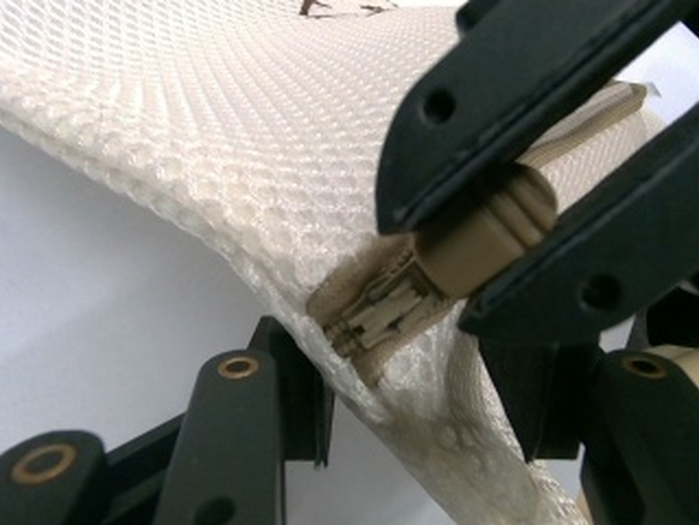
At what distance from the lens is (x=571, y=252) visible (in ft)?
0.134

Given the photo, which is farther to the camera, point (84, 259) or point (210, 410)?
point (84, 259)

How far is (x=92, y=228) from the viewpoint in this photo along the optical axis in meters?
0.114

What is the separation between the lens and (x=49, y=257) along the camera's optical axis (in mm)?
107

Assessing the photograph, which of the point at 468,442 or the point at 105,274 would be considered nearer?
the point at 468,442

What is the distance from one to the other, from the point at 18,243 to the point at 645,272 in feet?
0.388

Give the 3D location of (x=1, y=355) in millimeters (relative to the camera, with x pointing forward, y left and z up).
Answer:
(94, 69, -18)

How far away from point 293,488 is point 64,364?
2.18 inches

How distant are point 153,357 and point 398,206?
0.082m

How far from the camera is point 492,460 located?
0.074m

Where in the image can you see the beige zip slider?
(378, 313)

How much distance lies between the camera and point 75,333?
0.102 metres

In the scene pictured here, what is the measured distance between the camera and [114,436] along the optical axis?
0.096 metres

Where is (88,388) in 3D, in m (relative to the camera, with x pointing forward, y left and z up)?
(0.098, 0.054, -0.026)

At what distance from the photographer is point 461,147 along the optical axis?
4.1cm

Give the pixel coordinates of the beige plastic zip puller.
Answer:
(481, 232)

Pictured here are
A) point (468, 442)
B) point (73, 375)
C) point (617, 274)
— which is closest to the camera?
point (617, 274)

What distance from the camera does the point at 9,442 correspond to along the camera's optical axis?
89 millimetres
